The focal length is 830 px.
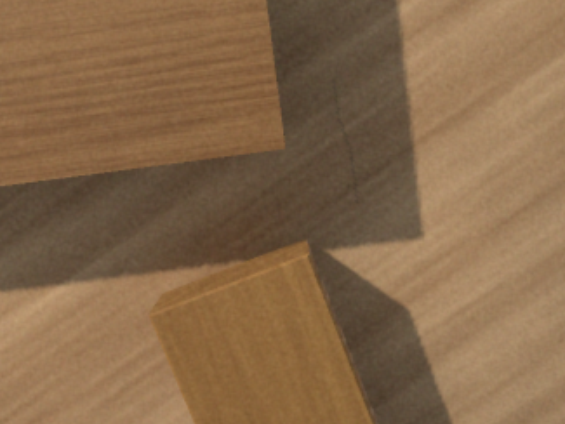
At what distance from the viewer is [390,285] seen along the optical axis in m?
0.226

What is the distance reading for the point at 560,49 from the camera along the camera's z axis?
219 millimetres

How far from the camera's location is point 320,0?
0.218 metres

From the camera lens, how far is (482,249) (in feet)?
0.738

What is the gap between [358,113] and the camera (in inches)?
8.70

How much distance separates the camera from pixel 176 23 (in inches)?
7.29

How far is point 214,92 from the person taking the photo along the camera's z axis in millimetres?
187
